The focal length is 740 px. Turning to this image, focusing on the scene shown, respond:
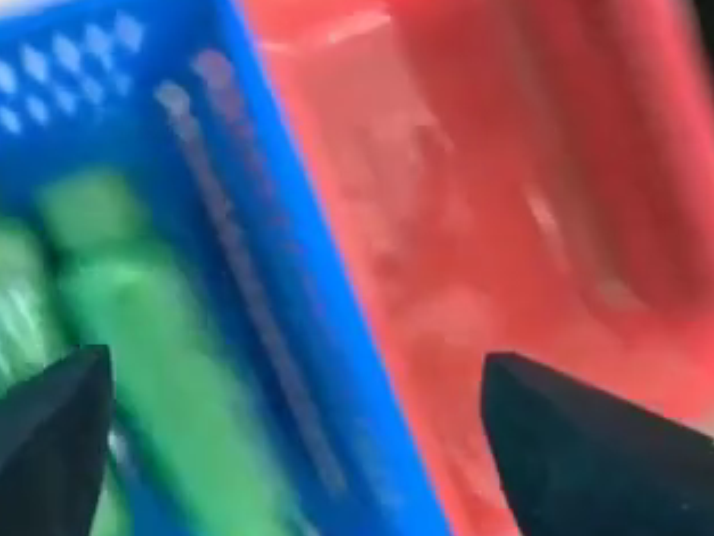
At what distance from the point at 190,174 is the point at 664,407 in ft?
0.437

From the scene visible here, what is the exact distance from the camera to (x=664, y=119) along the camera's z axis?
0.211m

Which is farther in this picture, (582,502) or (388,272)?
(388,272)

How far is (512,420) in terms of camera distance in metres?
0.103

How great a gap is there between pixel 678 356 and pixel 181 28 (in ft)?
0.500

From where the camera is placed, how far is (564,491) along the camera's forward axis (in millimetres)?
91

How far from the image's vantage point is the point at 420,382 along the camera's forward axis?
0.757 feet

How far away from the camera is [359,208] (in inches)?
8.82

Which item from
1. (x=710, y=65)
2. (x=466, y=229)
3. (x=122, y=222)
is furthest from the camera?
(x=710, y=65)

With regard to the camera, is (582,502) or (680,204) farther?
(680,204)

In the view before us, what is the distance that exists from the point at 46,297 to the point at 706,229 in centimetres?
17.3

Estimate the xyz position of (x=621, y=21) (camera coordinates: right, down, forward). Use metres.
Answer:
(0.069, -0.065, 0.207)

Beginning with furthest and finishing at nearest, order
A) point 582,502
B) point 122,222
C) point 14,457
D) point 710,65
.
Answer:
point 710,65, point 122,222, point 582,502, point 14,457

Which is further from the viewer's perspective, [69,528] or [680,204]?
[680,204]

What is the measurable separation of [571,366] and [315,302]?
3.63 inches

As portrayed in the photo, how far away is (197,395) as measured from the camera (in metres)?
0.173

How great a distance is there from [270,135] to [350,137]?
0.073 metres

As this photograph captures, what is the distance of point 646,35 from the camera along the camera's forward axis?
204 millimetres

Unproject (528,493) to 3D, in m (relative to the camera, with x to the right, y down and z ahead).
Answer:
(0.021, 0.029, 0.099)

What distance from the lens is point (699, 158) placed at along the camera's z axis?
0.211 meters

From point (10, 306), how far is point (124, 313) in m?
0.026

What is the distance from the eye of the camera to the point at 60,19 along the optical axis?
13.7cm

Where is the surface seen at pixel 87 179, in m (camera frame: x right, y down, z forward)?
(-0.064, -0.021, 0.167)
